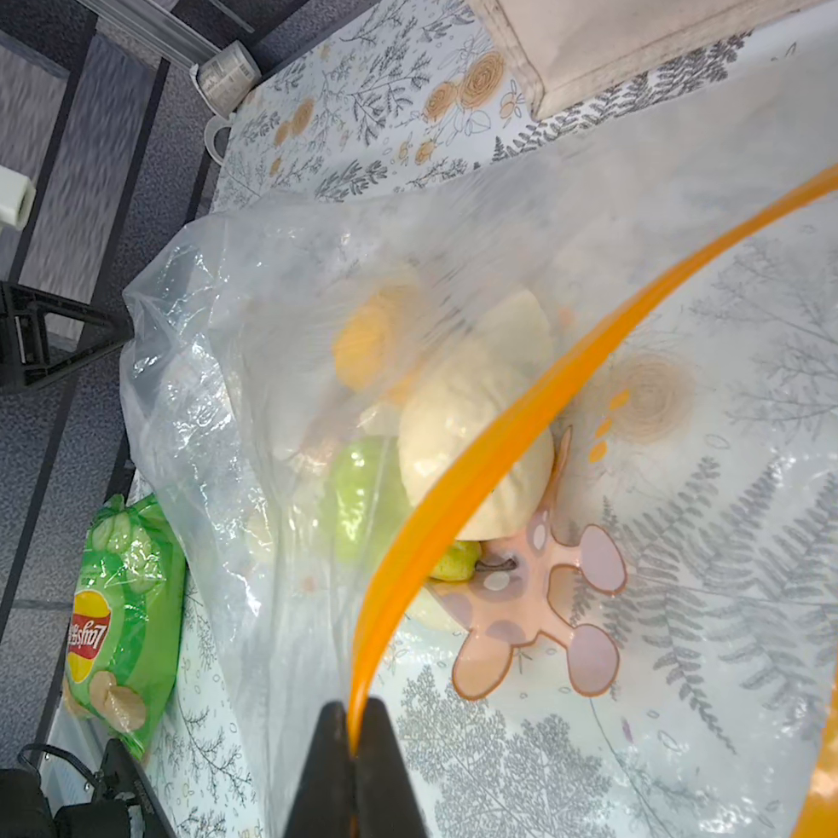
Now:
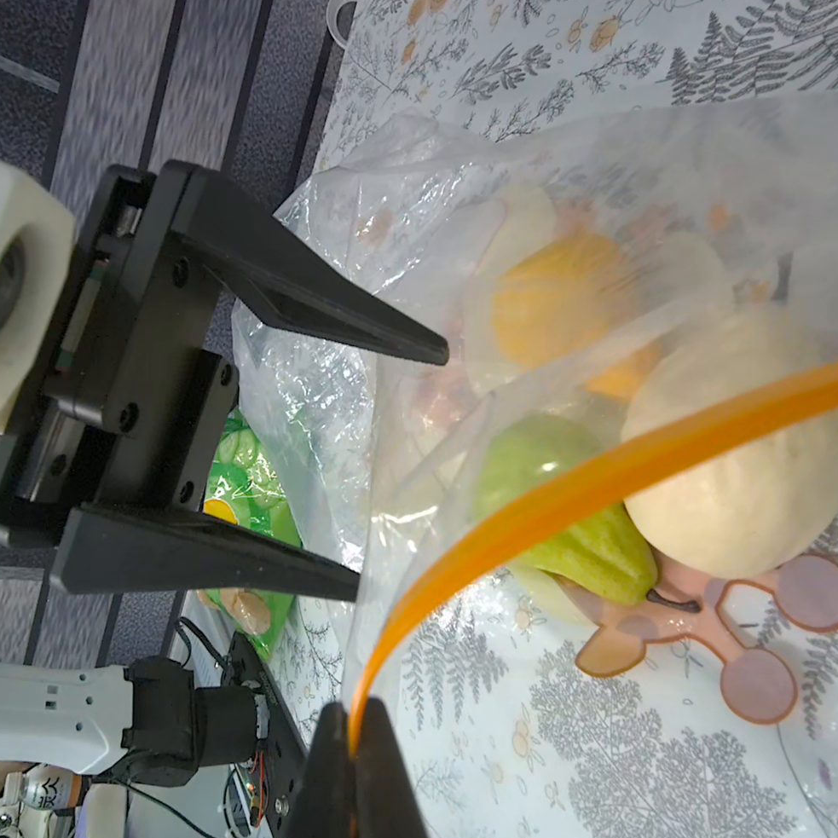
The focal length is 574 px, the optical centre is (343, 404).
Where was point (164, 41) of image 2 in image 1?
[46, 149]
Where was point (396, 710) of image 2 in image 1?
[276, 780]
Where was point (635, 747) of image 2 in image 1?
[486, 751]
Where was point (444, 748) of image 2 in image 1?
hidden
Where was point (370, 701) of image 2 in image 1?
on the gripper
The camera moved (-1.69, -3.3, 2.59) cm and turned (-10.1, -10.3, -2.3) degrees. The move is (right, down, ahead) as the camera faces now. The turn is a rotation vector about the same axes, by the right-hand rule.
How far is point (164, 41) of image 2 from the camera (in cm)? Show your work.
Match in image 1: (46, 149)
Lens distortion: small, but non-square pixels can throw off triangulation
Depth by eye ≈ 64.2 cm
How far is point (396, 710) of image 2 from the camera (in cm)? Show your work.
Match in image 1: (276, 780)
Lens distortion: small, but non-square pixels can throw off triangulation
Depth by eye ≈ 39.0 cm
